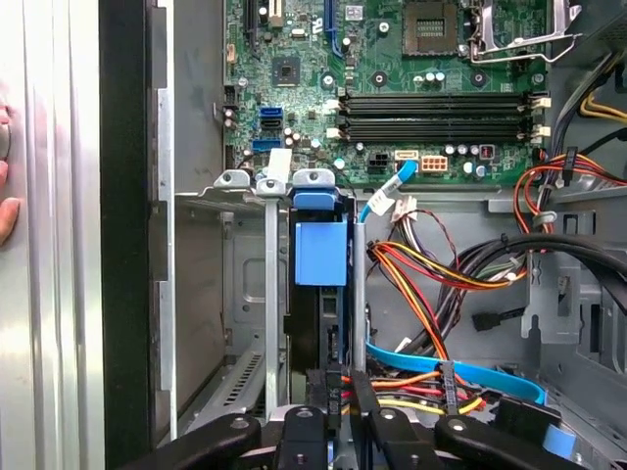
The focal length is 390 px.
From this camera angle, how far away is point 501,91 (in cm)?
29.2

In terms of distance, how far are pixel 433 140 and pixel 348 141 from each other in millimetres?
64

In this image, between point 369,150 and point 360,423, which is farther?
point 369,150

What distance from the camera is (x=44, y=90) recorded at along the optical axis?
32.7cm

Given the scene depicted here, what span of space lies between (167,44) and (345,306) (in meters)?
0.130

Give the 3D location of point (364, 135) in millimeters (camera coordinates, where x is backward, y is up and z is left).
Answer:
(-292, 79, -39)

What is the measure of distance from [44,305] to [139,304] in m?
0.249

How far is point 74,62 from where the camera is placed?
0.325 meters

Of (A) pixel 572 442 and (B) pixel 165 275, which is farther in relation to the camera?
(B) pixel 165 275

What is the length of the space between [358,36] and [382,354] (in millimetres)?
235

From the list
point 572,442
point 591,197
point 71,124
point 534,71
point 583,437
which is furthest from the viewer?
point 71,124

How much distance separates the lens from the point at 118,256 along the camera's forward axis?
0.149 metres

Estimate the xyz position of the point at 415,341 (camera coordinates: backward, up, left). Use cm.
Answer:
(-24.3, -6.4, -6.4)

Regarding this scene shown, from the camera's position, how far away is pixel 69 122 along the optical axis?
327mm

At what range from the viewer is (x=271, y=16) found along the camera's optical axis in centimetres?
28.4

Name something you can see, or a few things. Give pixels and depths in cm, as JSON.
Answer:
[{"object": "disk", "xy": [320, 295], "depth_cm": 16.6}]

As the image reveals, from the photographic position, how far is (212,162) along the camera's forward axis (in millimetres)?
284

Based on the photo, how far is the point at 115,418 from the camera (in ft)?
0.494
